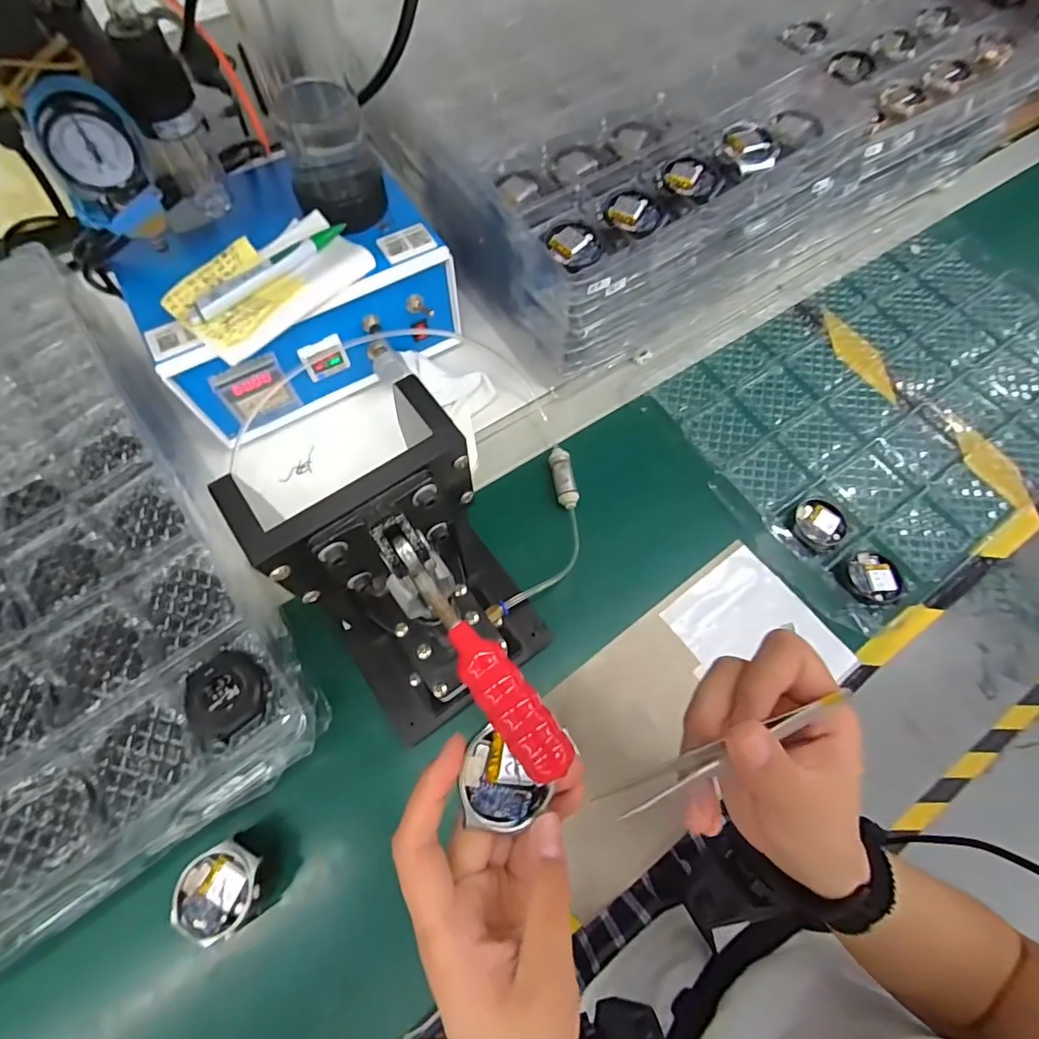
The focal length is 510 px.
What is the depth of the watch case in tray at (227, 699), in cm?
30.4
